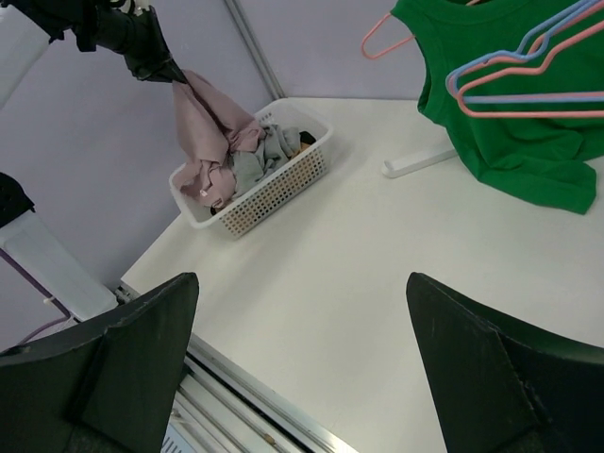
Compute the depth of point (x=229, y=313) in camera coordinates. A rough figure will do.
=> 67 centimeters.
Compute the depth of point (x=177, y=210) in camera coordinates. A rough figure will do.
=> 99 centimeters.
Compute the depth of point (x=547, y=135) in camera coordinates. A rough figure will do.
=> 61 centimeters.
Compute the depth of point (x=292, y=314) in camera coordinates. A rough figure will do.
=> 62 centimeters.
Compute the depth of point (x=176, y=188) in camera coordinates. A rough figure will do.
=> 82 centimeters.
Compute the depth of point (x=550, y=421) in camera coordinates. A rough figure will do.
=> 6 centimeters.
